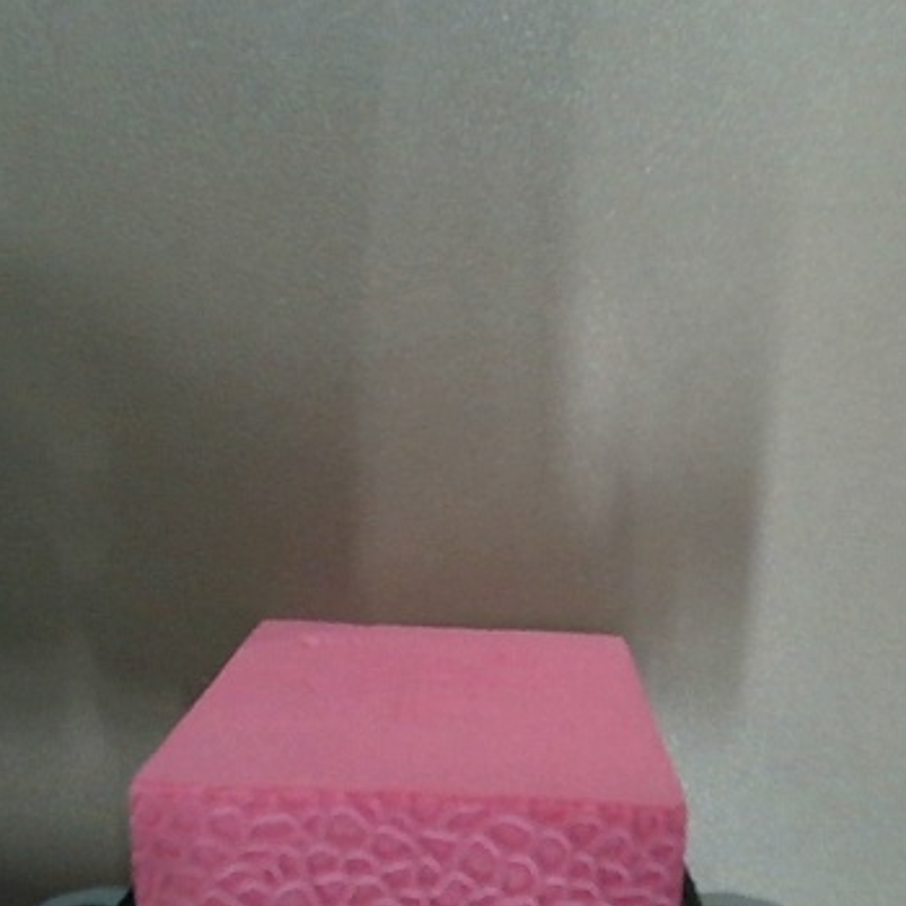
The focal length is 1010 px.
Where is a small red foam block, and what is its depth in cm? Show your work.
Location: (412, 832)
Edge pixels: (133, 863), (682, 863)
Span in the image = 682 − 133 = 549 px
Real span ≈ 6.0 cm
Distance = focal length × real span / span in the image = 1010 × 6.0 / 549 = 11.0 cm
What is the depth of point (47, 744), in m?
0.165
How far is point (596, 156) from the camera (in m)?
0.153
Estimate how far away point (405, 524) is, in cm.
16.1
